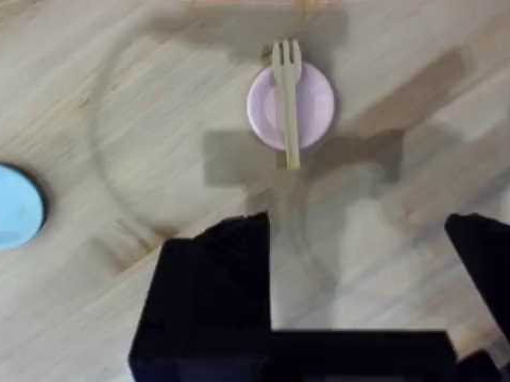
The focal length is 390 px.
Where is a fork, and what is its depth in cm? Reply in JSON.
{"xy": [287, 102], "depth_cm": 34.1}
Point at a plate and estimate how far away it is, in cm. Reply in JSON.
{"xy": [311, 106], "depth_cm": 35.3}
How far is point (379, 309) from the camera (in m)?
0.42
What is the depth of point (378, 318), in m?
0.43
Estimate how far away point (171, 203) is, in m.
0.37
